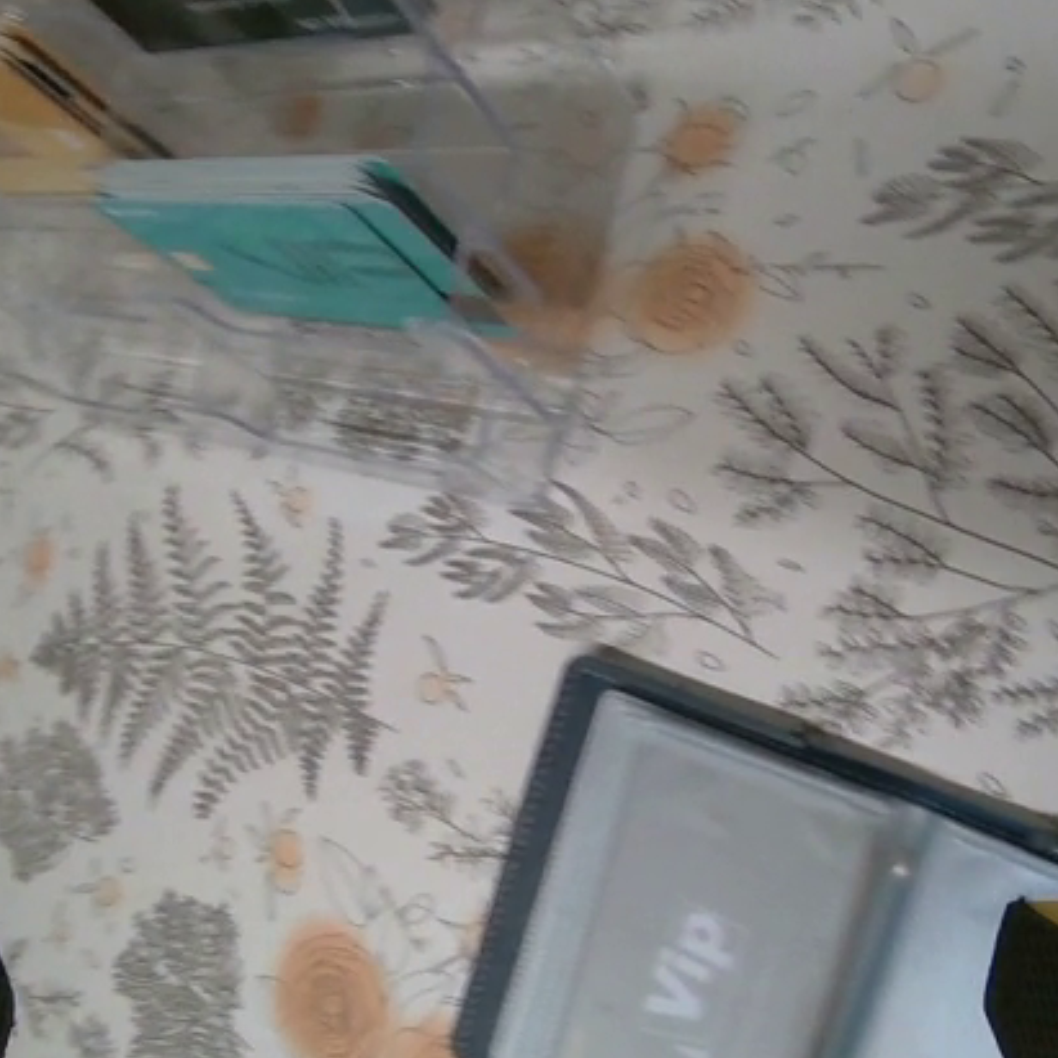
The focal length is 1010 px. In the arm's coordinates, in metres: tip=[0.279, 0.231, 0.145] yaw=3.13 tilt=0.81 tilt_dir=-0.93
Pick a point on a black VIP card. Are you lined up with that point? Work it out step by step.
Black VIP card: at (168, 1)
Where the gripper would land if lowered vertically: (835, 845)
Gap right in the image ≈ -0.102 m
Gap up in the image ≈ 0.174 m
Image right, in the arm's axes = (cos(yaw), sin(yaw)) = (cos(3.13), sin(3.13)) = (-1.000, 0.012)
Image up, in the arm's axes = (-sin(yaw), cos(yaw)) = (-0.012, -1.000)
Move = gap right · image right + gap up · image up = -0.102 · (-1.000, 0.012) + 0.174 · (-0.012, -1.000) = (0.100, -0.175) m
New position = tip + move = (0.279, 0.231) + (0.100, -0.175) = (0.379, 0.056) m
Length of the move = √(0.100² + (-0.175)²) = 0.202 m
Lined up (within 0.02 m)? 0.202 ≥ 0.02, so no
